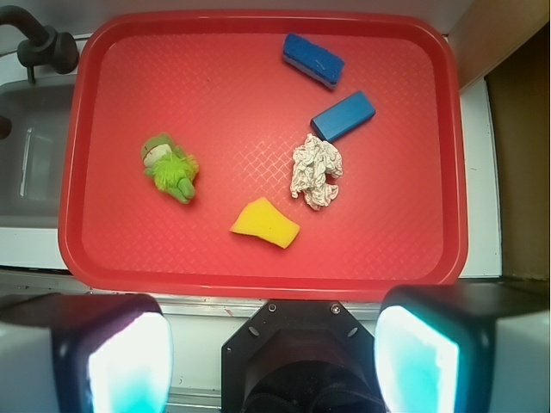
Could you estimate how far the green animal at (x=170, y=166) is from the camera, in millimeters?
Maybe 265 mm.
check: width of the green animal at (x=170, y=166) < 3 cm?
No.
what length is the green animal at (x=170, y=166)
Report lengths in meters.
Around 0.065 m long.
